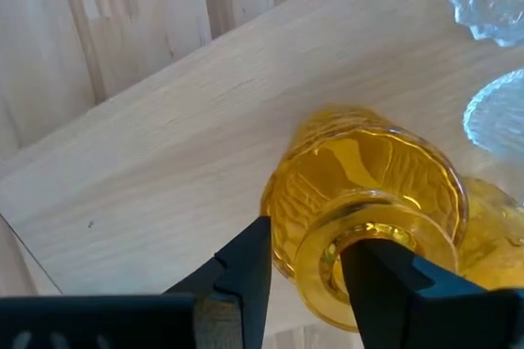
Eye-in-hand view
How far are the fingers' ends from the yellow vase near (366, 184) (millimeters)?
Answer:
About 24 mm from the yellow vase near (366, 184).
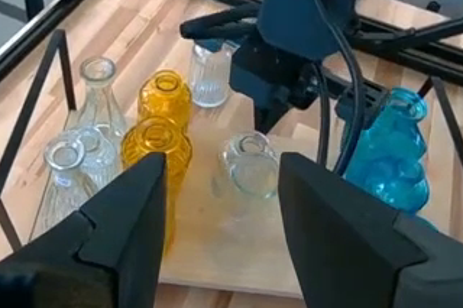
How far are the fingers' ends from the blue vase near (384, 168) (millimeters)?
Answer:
About 422 mm from the blue vase near (384, 168).
